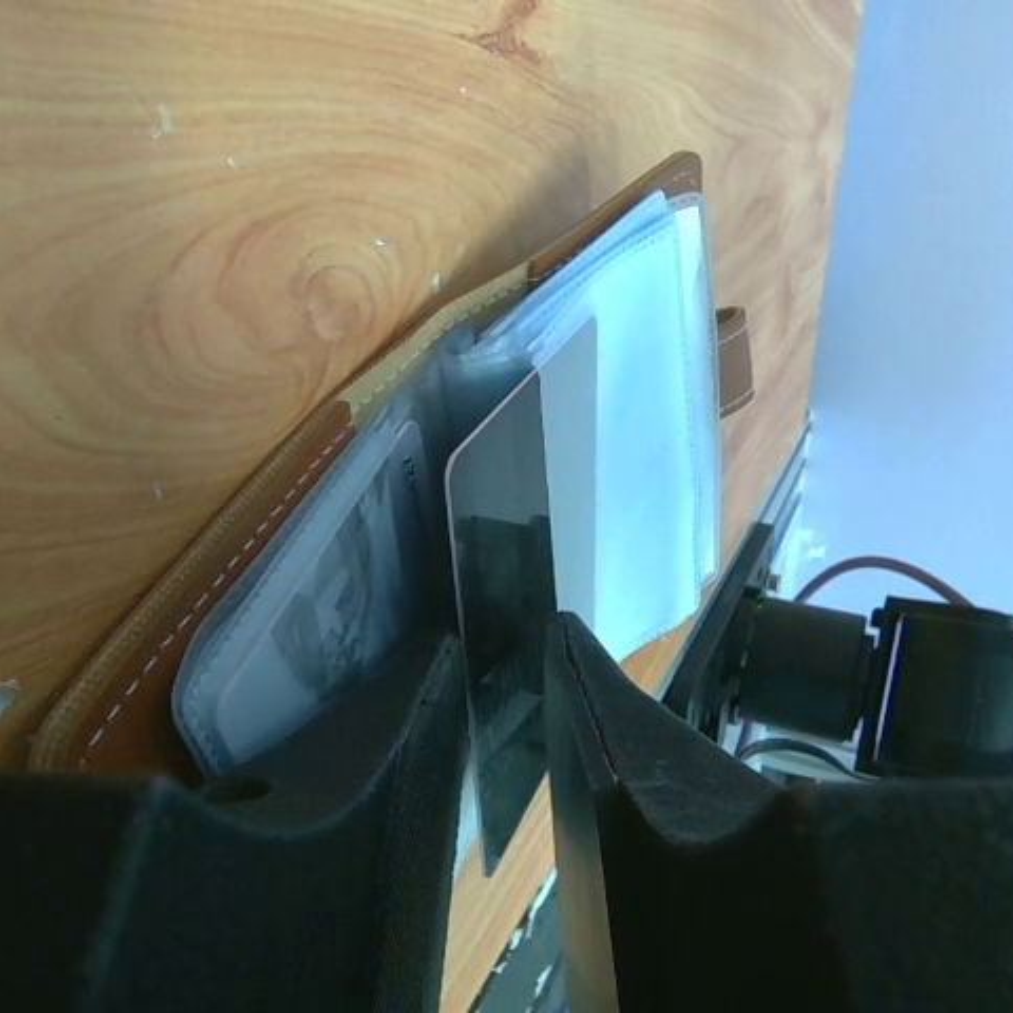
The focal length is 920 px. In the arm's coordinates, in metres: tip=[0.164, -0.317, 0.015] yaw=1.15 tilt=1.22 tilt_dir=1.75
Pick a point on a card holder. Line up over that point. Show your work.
Card holder: at (104, 729)
Going straight down, the gripper lands at: (499, 629)
Gap right in the picture ≈ -0.070 m
Gap up in the picture ≈ 0.017 m (as if seen from straight overhead; perspective puts the point's pixel below the landing spot)
Picture right, in the arm's axes = (cos(yaw), sin(yaw)) = (cos(1.15), sin(1.15)) = (0.408, 0.913)
Picture up, in the arm's axes = (-sin(yaw), cos(yaw)) = (-0.913, 0.408)
Move = gap right · picture right + gap up · picture up = -0.070 · (0.408, 0.913) + 0.017 · (-0.913, 0.408) = (-0.044, -0.057) m
Target = tip + move = (0.164, -0.317) + (-0.044, -0.057) = (0.120, -0.374) m
Length of the move = √((-0.044)² + (-0.057)²) = 0.072 m
Lined up already (within 0.02 m)? 0.072 ≥ 0.02, so no
